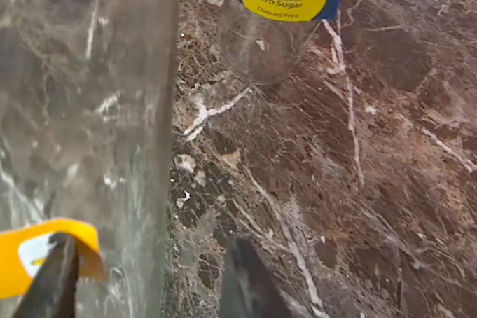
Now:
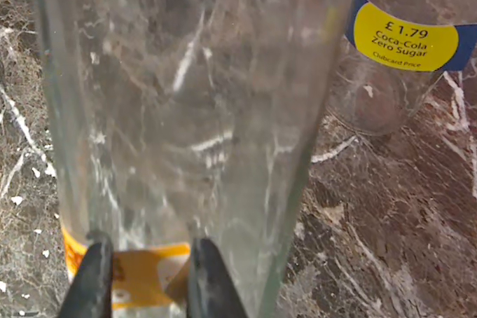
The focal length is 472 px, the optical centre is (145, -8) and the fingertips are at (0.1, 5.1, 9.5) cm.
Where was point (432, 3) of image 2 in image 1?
out of view
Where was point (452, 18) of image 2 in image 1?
out of view
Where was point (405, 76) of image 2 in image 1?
[290, 28]
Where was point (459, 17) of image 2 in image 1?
out of view
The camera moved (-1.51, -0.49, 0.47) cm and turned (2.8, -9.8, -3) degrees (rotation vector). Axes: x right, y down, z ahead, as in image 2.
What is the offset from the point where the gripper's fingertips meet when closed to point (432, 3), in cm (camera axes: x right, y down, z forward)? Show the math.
In image 1: out of view, so can't triangulate
Depth by eye ≈ 26.3 cm
Right of the camera = (x - centre x) * depth / focal length = (432 - 145) * 26.3 / 472 = 16.0 cm
Down from the camera = (y - centre y) * depth / focal length = (3 - (-8)) * 26.3 / 472 = 0.6 cm
Offset = (right, down, depth) - fingertips = (16.0, 0.6, 26.3) - (0.1, 5.1, 9.5) = (15.9, -4.5, 16.8) cm
Would the fingertips close on that exact spot? no
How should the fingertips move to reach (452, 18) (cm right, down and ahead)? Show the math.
In image 1: out of view, so can't triangulate
Depth by eye ≈ 26.5 cm
Right of the camera = (x - centre x) * depth / focal length = (452 - 145) * 26.5 / 472 = 17.2 cm
Down from the camera = (y - centre y) * depth / focal length = (18 - (-8)) * 26.5 / 472 = 1.5 cm
Offset = (right, down, depth) - fingertips = (17.2, 1.5, 26.5) - (0.1, 5.1, 9.5) = (17.1, -3.6, 17.0) cm
Would the fingertips close on that exact spot? no
